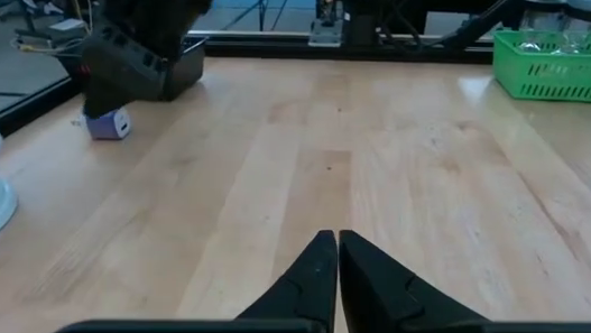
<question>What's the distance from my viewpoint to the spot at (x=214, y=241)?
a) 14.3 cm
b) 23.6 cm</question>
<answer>b) 23.6 cm</answer>
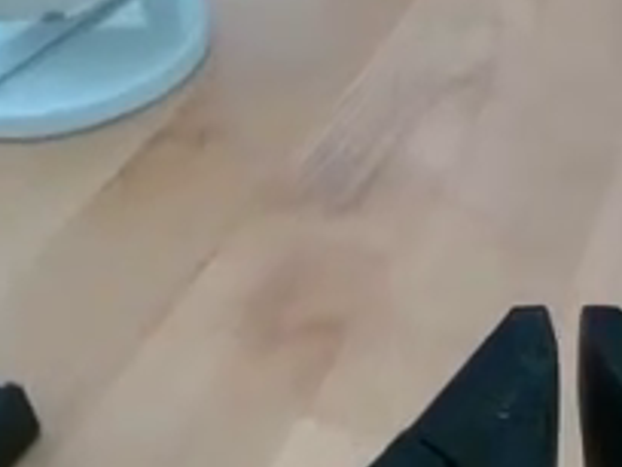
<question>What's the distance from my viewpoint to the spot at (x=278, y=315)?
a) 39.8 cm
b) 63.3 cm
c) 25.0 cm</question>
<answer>c) 25.0 cm</answer>
